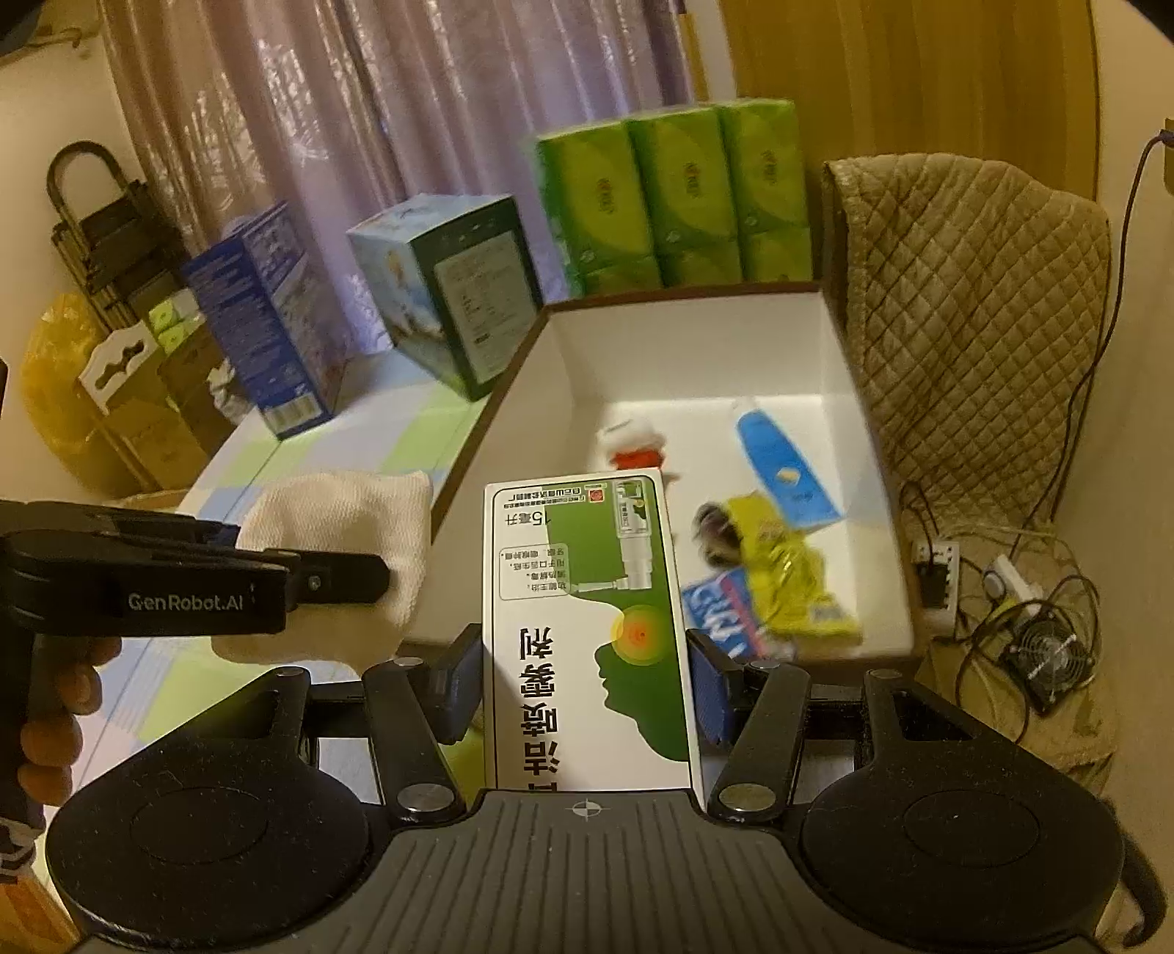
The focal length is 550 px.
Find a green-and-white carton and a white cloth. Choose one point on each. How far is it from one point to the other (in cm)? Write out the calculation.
Green-and-white carton: at (588, 693), depth ≈ 12.4 cm
White cloth: at (348, 511), depth ≈ 20.1 cm
Gap across the image ≈ 10.2 cm
Depth gap = 20.1 - 12.4 = 7.7 cm
Straight-line distance = sqrt(gap across the image^2 + depth gap^2) = sqrt(10.2^2 + 7.7^2) = 12.8 cm
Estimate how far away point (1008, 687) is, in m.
0.513
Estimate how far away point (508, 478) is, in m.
0.391
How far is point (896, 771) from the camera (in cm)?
5.7
